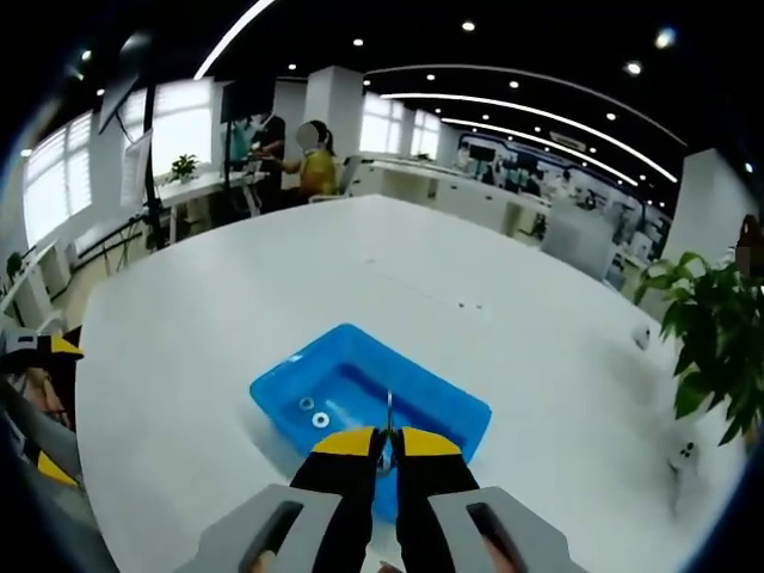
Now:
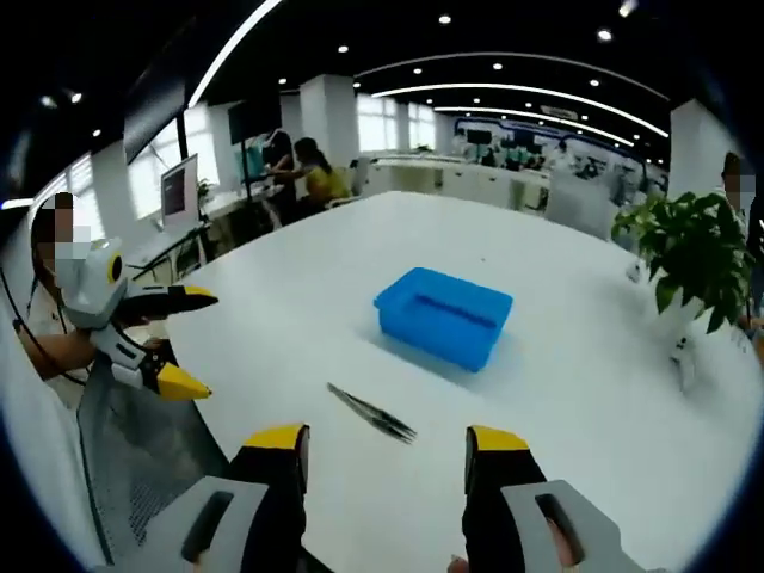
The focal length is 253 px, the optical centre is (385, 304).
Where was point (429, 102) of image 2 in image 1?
[437, 111]
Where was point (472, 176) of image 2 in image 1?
[468, 191]
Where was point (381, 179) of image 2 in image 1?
[372, 181]
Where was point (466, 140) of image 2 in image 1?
[468, 154]
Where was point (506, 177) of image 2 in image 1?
[504, 198]
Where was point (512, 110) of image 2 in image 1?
[520, 132]
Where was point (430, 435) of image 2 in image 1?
out of view
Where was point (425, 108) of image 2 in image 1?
[432, 117]
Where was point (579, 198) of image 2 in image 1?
[579, 232]
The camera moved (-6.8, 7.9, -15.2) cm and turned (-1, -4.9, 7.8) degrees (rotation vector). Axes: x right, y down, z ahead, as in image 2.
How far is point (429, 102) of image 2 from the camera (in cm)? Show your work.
In image 1: (437, 111)
Lens distortion: too large to triangulate
Depth ≈ 462.2 cm
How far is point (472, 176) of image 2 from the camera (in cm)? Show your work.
In image 1: (468, 191)
Lens distortion: too large to triangulate
Depth ≈ 232.0 cm
